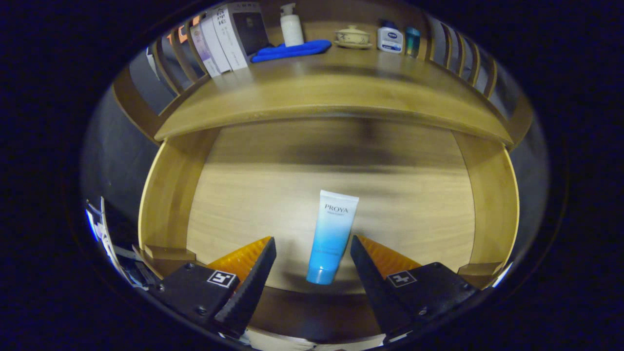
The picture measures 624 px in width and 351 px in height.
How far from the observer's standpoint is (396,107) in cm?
9.7

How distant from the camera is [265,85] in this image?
0.431 ft

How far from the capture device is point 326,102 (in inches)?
4.10

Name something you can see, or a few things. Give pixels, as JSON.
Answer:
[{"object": "blue cloth", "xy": [292, 50]}, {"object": "wooden drawer", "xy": [165, 195]}, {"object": "white pump bottle", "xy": [291, 25]}, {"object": "white-to-blue tube", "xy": [332, 236]}, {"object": "teal bottle", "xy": [412, 41]}, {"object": "lidded ceramic bowl", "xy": [352, 37]}]

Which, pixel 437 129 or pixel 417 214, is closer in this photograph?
pixel 417 214

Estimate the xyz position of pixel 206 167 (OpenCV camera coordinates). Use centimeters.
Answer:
(-20.6, -2.2, 24.3)

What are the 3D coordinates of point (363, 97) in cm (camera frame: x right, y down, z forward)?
(3.7, -7.4, 10.5)

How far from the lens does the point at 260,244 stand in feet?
0.40

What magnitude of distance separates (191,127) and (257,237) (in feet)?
0.59

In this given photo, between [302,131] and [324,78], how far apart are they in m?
0.13

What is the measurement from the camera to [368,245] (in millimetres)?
118

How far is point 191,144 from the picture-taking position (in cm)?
19.6

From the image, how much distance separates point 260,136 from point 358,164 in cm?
17.7

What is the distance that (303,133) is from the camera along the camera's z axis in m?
0.25

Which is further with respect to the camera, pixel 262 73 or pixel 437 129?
pixel 437 129

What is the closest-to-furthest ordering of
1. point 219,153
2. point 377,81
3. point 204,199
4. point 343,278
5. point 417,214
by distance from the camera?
point 377,81, point 343,278, point 417,214, point 204,199, point 219,153

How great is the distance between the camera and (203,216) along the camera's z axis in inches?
7.99

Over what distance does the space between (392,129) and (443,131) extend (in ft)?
0.45
